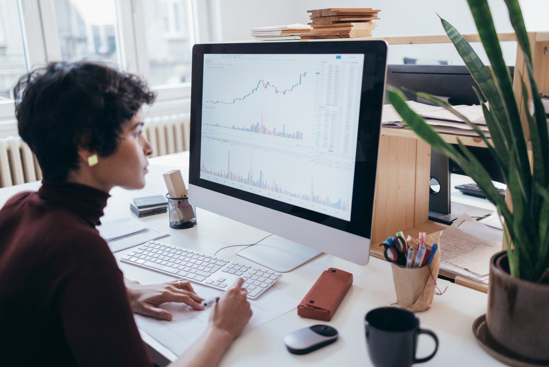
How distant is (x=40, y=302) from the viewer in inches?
27.3

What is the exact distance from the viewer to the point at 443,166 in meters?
1.40

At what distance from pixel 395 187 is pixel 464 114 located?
0.84 feet

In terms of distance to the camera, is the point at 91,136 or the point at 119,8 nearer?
the point at 91,136

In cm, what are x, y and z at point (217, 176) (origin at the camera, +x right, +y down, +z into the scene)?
(-14, -2, 119)

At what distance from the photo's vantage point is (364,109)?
2.82 feet

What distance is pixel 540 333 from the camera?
0.69 meters

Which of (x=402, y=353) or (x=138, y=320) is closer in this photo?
(x=402, y=353)

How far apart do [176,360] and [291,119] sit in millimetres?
508

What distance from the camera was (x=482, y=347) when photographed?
2.48 feet

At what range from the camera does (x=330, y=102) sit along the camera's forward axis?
0.91 meters

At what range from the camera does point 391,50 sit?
340 centimetres

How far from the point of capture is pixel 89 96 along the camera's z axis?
75 centimetres

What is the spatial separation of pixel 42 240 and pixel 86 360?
0.18 m

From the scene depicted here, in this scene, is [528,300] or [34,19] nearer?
[528,300]

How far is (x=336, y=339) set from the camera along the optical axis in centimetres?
79

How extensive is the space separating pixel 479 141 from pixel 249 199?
500 mm

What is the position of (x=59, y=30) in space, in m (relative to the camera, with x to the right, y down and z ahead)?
(-1.29, -0.91, 2.89)

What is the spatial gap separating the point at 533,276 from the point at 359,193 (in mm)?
308

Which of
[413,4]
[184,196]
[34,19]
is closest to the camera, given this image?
[184,196]

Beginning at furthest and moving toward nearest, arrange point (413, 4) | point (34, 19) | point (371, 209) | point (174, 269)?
point (413, 4) → point (34, 19) → point (174, 269) → point (371, 209)

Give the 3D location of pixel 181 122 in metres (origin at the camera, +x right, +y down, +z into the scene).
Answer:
(-0.65, -0.42, 3.37)

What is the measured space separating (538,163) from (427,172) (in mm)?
611
